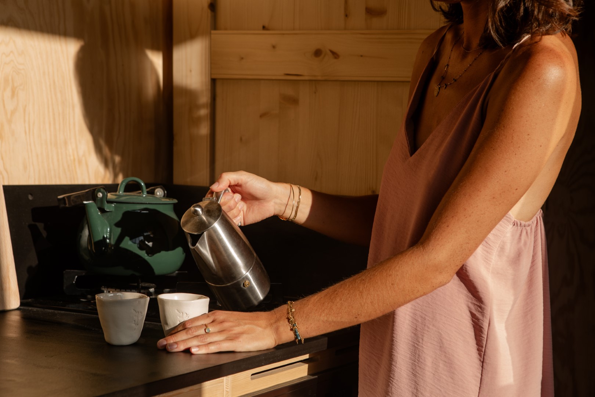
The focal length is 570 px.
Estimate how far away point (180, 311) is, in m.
1.080
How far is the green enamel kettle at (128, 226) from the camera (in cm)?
147.1
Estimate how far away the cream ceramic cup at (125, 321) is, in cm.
107.9
